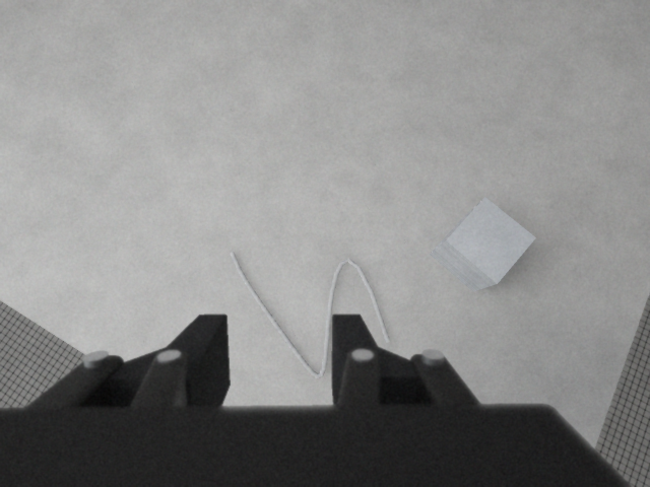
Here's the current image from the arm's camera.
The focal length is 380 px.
farther from camera (the spot at (39, 361) vs the cube at pixel (482, 246)) - The spot at (39, 361).
farther from camera (the spot at (360, 187) vs the spot at (19, 331)) - The spot at (19, 331).
distance from camera to the spot at (221, 139) - 43.5 cm.
